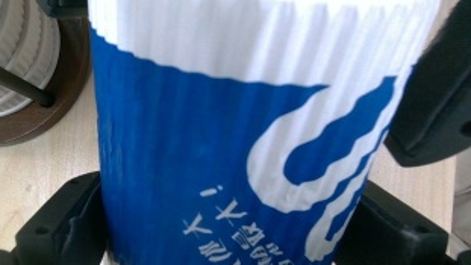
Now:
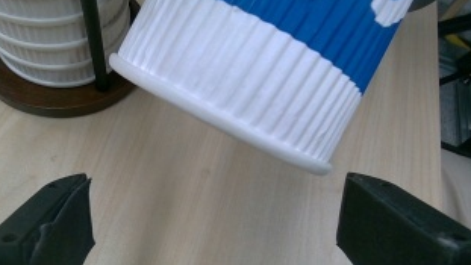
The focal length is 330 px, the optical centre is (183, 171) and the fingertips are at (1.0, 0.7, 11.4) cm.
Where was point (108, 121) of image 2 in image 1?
[67, 133]
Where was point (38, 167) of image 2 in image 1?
[18, 201]
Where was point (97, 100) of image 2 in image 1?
[47, 118]
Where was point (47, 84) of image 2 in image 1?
out of view
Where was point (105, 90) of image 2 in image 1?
[50, 104]
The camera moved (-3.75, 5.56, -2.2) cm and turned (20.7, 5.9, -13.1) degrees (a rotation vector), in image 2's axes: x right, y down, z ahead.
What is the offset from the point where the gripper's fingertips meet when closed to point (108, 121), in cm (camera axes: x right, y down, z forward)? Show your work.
Match in image 1: (67, 133)
Lens distortion: small
Corrected for the turn = (67, 133) rotated by (-20.7, -5.9, 13.1) degrees = (24, 223)
Disparity in y = 223 - 121 = 102 px
Pixels from centre = 223 - 171 = 52 px
Depth = (focal length * move down - pixels from centre * move ahead) / disparity = (330 * 5.56 - 52 * (-2.2)) / 102 = (1834.8 - (-114.4)) / 102 = 1949.2 / 102 = 19.1 cm
Right of the camera = (x - centre x) * depth / focal length = (108 - 183) * 19.1 / 330 = -4.3 cm
Down from the camera = (y - centre y) * depth / focal length = (121 - 171) * 19.1 / 330 = -2.9 cm
From the fingertips = (right, down, depth) - fingertips = (-4.3, -2.9, 19.1) - (1.0, 0.7, 11.4) = (-5.3, -3.6, 7.7) cm
Would the fingertips close on that exact spot? no
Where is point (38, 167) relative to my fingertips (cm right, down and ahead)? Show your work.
Match in image 1: (18, 201)
Lens distortion: small
Corrected for the turn = (18, 201) rotated by (-20.7, -5.9, 13.1) degrees = (-62, 285)
Disparity in y = 285 - 167 = 118 px
Pixels from centre = 285 - 171 = 114 px
Depth = (focal length * move down - pixels from centre * move ahead) / disparity = (330 * 5.56 - 114 * (-2.2)) / 118 = (1834.8 - (-250.8)) / 118 = 2085.6 / 118 = 17.7 cm
Right of the camera = (x - centre x) * depth / focal length = (38 - 183) * 17.7 / 330 = -7.8 cm
Down from the camera = (y - centre y) * depth / focal length = (167 - 171) * 17.7 / 330 = -0.2 cm
From the fingertips = (right, down, depth) - fingertips = (-7.8, -0.2, 17.7) - (1.0, 0.7, 11.4) = (-8.8, -0.9, 6.3) cm
Would the fingertips close on that exact spot? no
